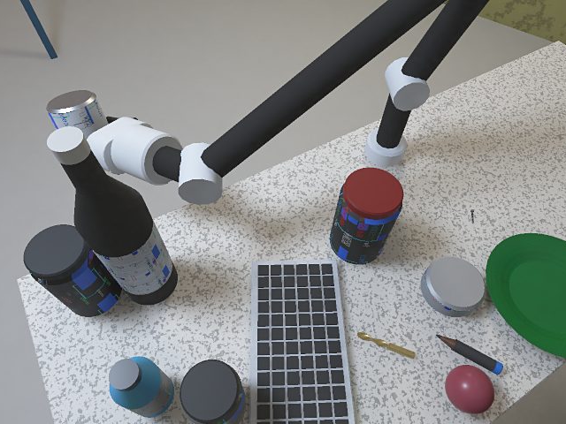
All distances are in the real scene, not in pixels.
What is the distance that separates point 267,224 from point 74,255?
289 millimetres

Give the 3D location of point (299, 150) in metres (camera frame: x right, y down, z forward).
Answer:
(0.076, -0.284, 1.864)

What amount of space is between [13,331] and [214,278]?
3.820 feet

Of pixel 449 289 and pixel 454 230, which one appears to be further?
pixel 454 230

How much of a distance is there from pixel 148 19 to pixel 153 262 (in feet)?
7.71

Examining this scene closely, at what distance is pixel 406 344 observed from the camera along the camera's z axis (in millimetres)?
558

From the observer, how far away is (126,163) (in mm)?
550

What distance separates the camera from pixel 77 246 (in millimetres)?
479

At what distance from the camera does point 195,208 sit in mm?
675

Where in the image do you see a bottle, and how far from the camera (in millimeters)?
(115,222), 419 millimeters

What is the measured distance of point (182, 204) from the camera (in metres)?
1.68

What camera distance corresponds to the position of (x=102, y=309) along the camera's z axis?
1.835 feet

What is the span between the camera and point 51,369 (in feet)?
1.74

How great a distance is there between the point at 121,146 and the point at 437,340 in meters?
0.51

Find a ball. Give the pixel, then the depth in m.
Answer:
(470, 389), 0.476 m

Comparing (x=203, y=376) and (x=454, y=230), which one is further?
(x=454, y=230)

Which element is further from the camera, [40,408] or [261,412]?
[40,408]

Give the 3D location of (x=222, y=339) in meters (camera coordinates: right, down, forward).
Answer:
(-0.083, 0.176, 0.557)

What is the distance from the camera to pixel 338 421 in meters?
0.49

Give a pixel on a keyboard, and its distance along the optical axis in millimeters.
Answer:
(298, 344), 541 millimeters
